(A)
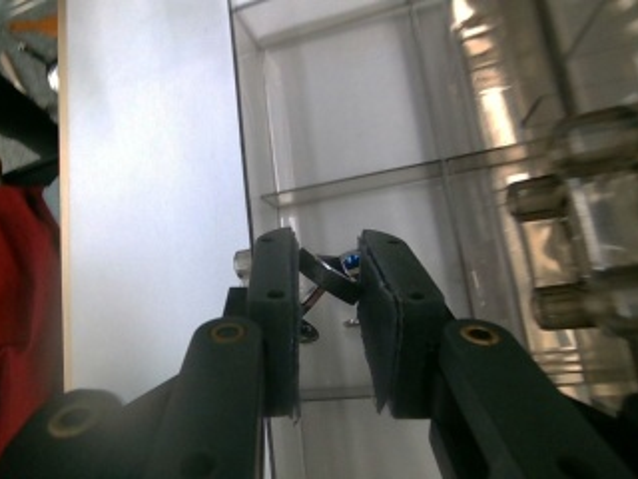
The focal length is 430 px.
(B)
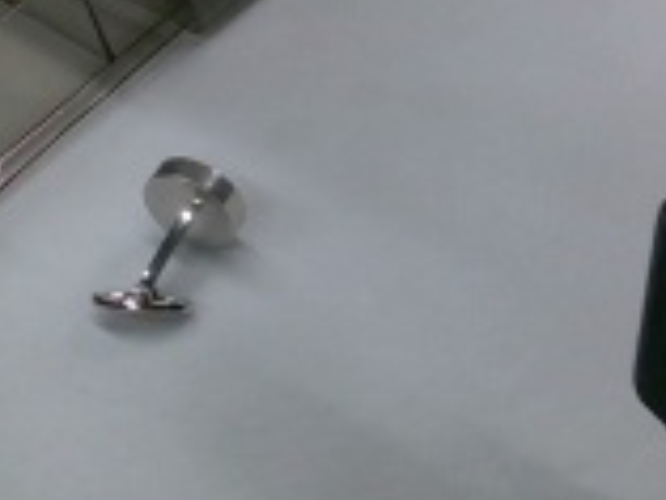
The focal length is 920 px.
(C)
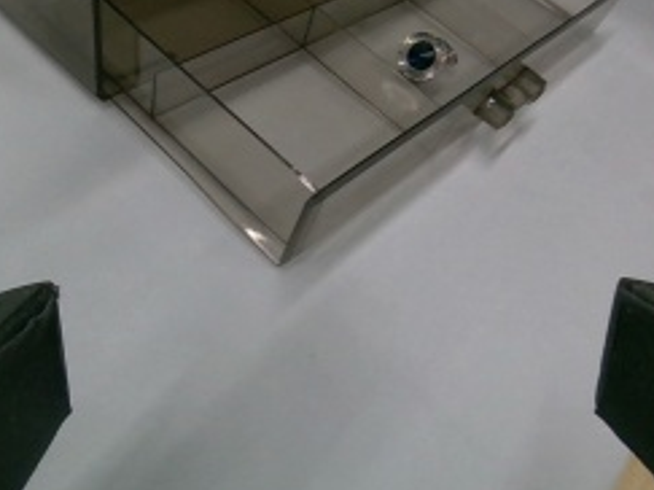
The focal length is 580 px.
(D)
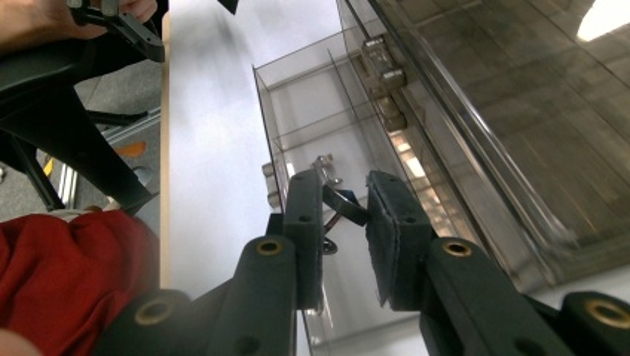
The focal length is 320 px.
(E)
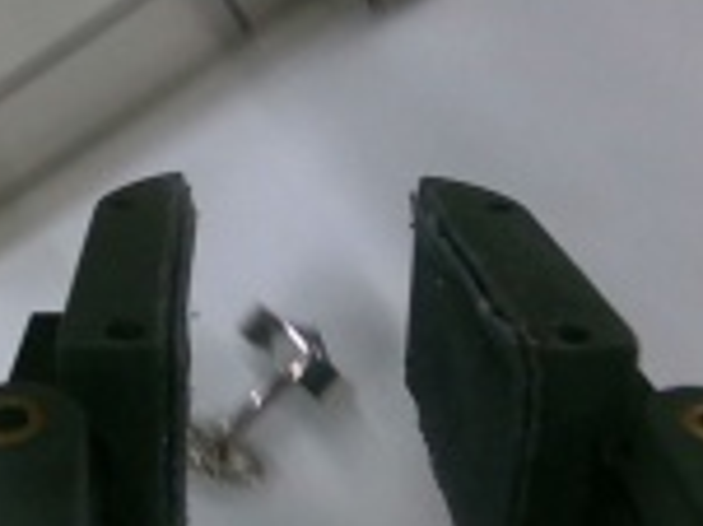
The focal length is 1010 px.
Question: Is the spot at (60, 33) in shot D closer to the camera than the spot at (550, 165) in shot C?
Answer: No.

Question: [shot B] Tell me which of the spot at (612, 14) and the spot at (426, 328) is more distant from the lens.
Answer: The spot at (612, 14).

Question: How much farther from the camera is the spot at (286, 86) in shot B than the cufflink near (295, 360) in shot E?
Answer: 5.7cm.

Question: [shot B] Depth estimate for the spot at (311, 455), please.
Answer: Roughly 14.1cm.

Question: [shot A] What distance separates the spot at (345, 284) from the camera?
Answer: Roughly 9.8cm.

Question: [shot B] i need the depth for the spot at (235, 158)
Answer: Roughly 17.8cm.

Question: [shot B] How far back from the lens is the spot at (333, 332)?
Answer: Roughly 15.3cm.

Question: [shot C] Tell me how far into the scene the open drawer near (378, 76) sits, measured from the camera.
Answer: Roughly 23.0cm.

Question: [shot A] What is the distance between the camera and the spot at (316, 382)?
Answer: Roughly 15.8cm.

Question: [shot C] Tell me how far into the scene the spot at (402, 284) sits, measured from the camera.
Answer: Roughly 17.4cm.

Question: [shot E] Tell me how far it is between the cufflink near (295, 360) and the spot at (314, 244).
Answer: Roughly 2.5cm.

